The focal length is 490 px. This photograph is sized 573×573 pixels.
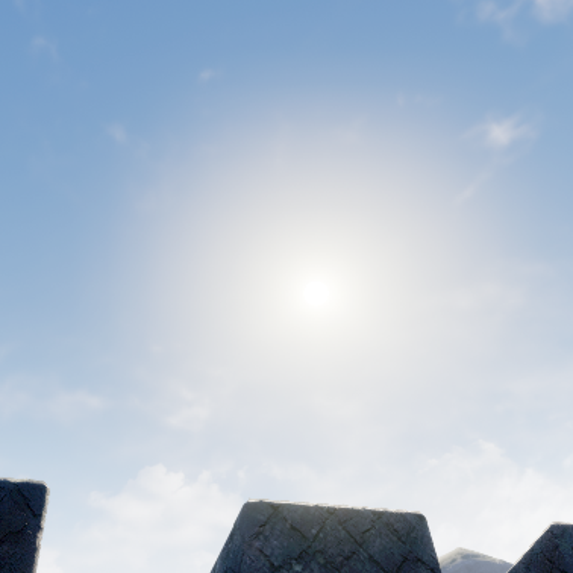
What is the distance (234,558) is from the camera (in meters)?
2.81

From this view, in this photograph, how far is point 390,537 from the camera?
125 inches

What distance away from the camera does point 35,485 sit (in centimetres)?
230

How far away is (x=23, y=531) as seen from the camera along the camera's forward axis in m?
2.15

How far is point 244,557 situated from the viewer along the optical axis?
8.86ft

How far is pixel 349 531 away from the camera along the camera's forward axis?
120 inches

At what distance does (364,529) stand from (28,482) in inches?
81.1

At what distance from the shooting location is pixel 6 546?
6.82 ft

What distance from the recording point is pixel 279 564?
270 centimetres

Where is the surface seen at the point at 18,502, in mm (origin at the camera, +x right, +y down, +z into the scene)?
(-1358, 1108, 2218)

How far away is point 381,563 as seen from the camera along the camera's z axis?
3.02 m

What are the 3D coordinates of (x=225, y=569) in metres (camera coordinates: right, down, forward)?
(-0.40, 1.78, 2.89)

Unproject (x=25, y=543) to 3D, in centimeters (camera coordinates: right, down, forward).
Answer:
(-127, 126, 212)
